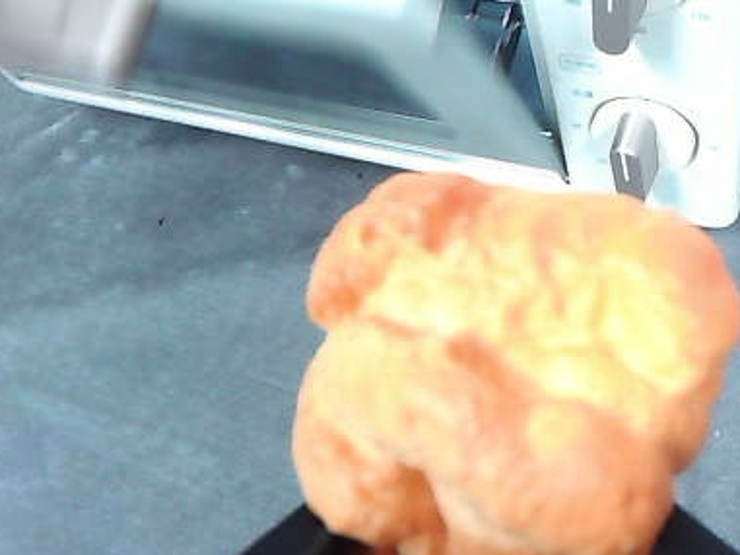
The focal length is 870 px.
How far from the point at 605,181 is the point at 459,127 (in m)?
0.060

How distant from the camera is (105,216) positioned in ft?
1.487

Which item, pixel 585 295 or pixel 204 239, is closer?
pixel 585 295

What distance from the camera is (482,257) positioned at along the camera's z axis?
0.100 metres

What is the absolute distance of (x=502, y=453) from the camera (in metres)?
0.086

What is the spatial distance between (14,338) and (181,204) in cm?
9.7

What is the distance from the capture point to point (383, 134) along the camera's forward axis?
1.228 ft

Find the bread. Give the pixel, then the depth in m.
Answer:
(517, 354), 0.094 m

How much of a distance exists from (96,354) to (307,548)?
333 mm

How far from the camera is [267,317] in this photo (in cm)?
39.5

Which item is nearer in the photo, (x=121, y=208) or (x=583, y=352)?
(x=583, y=352)

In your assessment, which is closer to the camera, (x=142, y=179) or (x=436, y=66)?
(x=436, y=66)

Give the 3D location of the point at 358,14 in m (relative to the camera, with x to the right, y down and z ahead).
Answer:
(-0.003, -0.075, 0.253)

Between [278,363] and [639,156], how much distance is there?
0.181m

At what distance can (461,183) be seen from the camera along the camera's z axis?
0.110 meters

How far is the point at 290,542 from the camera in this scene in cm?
10.1

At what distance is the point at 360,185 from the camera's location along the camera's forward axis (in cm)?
41.6

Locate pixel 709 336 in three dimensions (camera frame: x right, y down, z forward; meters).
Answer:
(0.038, 0.007, 0.094)
